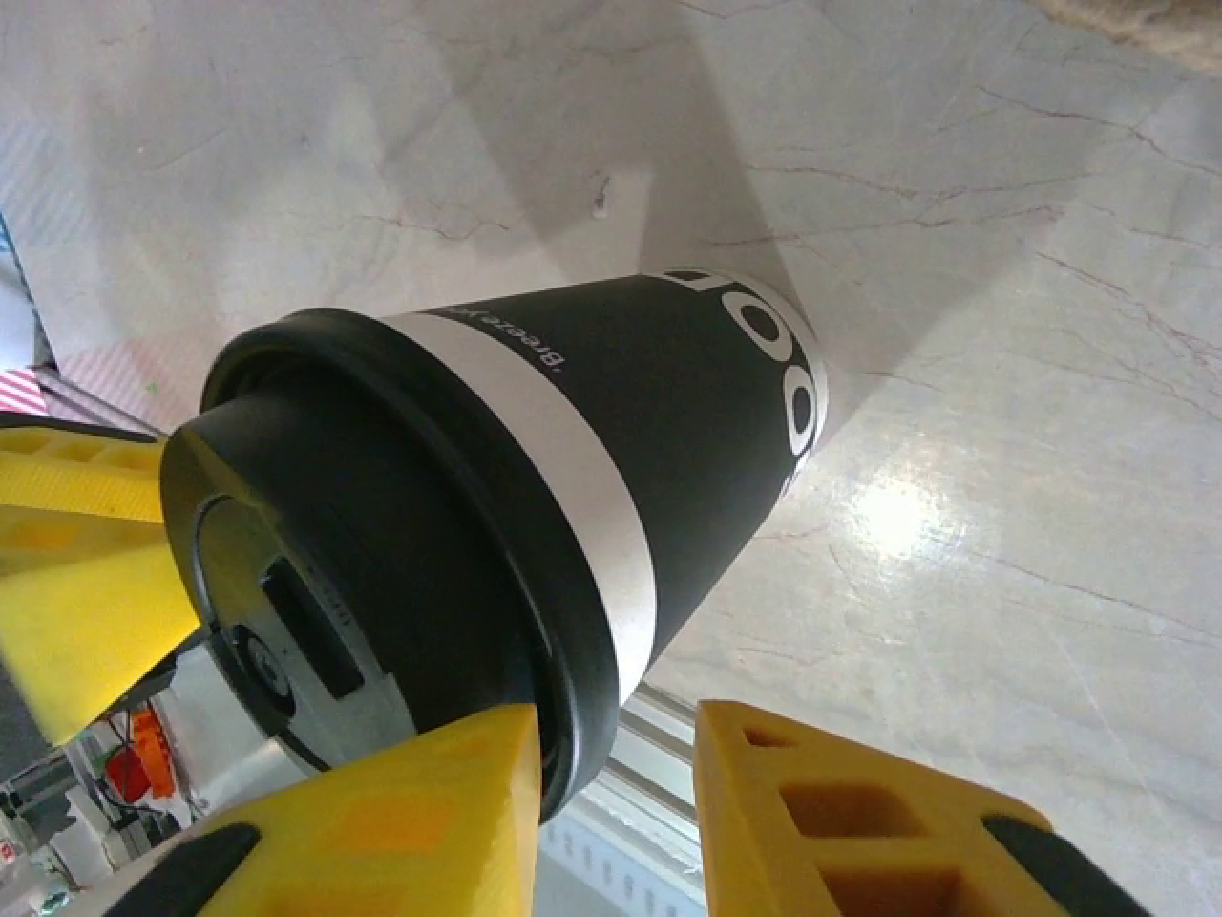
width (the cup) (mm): 78
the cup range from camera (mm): 104
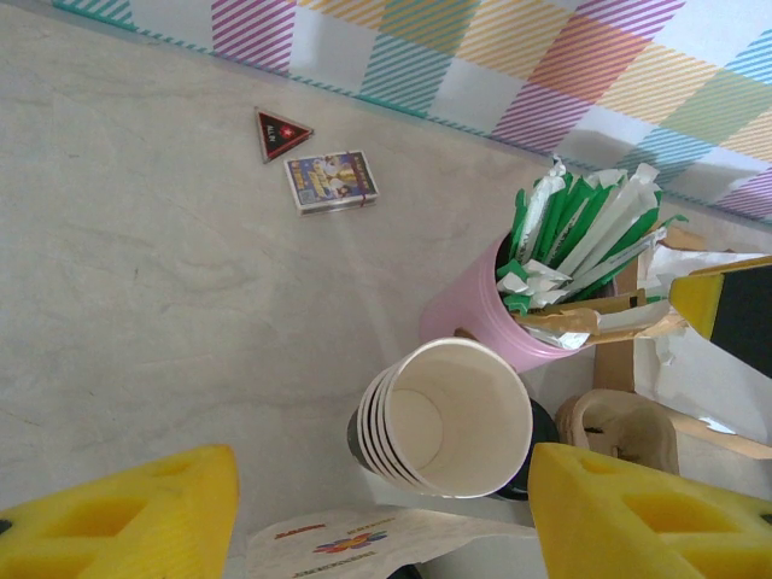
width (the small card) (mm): 85
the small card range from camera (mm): 488
